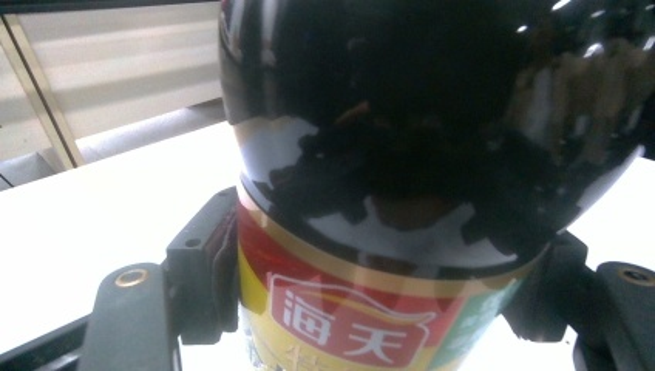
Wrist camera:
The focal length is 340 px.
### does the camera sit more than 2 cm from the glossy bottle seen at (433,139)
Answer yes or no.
Yes

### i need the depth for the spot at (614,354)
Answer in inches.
2.1

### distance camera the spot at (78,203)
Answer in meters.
0.282

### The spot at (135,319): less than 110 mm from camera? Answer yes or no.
Yes

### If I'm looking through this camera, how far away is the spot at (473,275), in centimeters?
5.6

